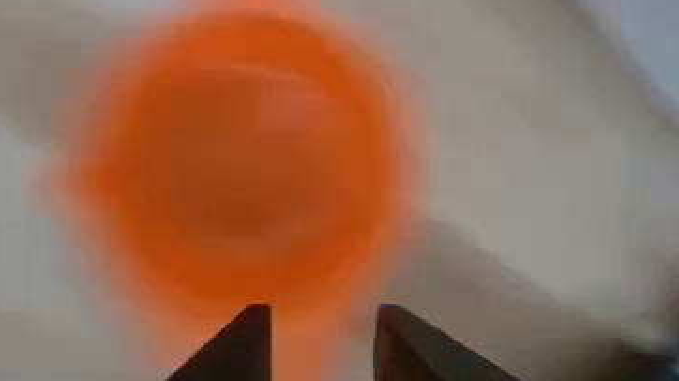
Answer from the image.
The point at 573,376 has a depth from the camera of 0.21 m.
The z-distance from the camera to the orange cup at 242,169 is 0.17 m.
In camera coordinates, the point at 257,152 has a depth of 0.17 m.
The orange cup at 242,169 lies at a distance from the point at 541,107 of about 0.09 m.
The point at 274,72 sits 0.17 m from the camera.
